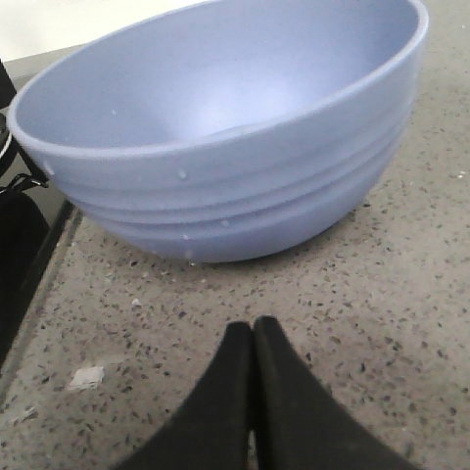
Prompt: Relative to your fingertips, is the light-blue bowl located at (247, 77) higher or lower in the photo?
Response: higher

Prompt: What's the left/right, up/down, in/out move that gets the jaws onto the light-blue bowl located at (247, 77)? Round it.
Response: 0 cm left, 5 cm up and 17 cm forward

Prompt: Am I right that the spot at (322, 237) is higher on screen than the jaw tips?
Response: yes

